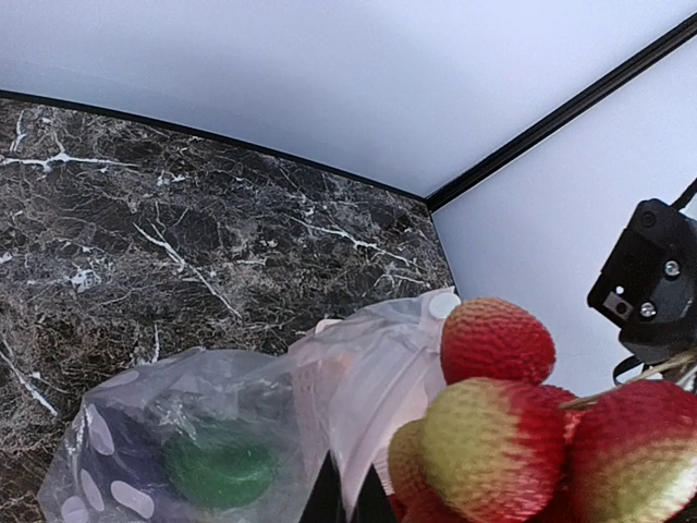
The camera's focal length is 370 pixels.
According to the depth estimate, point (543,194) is 0.73 m from the camera.
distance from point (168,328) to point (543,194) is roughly 0.76 m
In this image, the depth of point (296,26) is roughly 0.42 m.
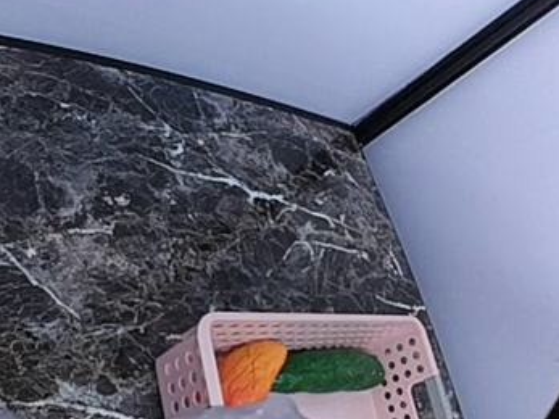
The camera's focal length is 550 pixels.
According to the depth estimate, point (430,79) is 0.84 m from the camera.
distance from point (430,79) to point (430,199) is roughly 0.19 m
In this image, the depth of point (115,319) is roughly 0.41 m.
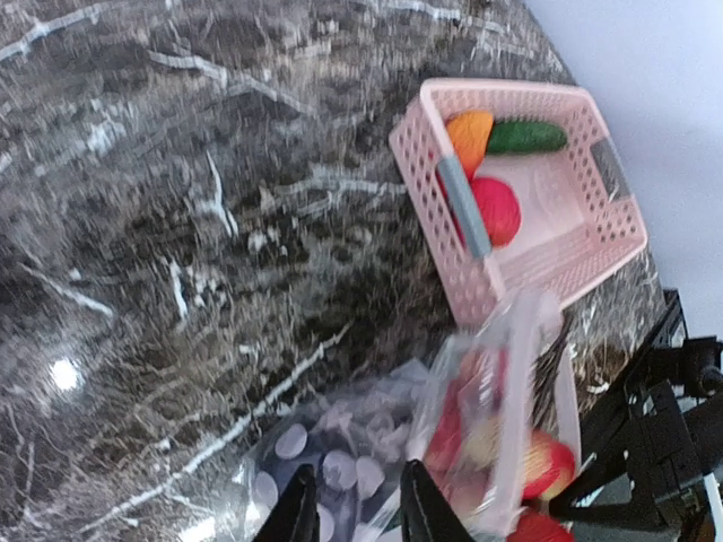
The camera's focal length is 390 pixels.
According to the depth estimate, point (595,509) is 0.17 m from the camera.
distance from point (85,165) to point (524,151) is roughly 0.44 m
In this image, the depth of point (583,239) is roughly 0.44 m.
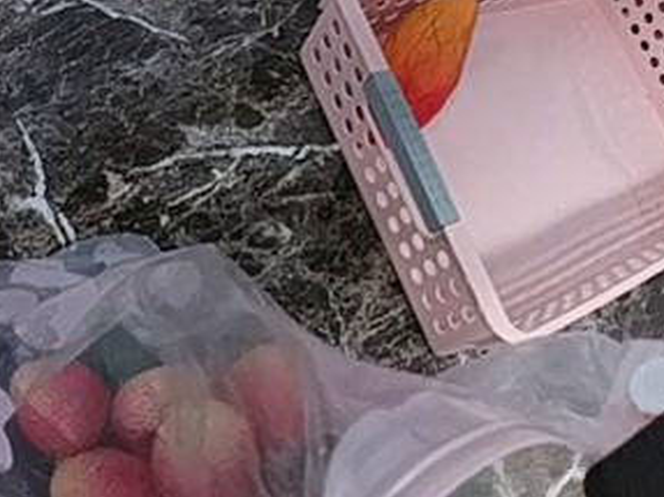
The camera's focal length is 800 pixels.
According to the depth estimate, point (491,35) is 0.52 m from the camera.
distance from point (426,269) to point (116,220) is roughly 0.16 m
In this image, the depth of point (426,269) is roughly 0.40 m.
